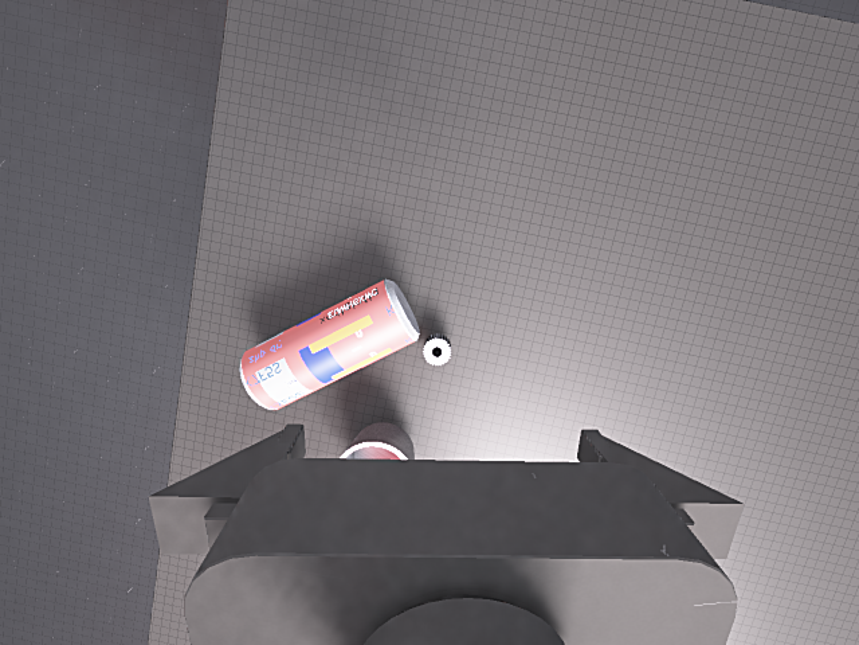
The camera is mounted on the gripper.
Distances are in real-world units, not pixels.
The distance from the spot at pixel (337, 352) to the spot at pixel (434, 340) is 7.5 centimeters.
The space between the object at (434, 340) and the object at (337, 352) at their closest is 0.8 centimeters.
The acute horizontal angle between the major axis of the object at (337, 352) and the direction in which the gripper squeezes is 28 degrees.
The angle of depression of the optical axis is 82 degrees.
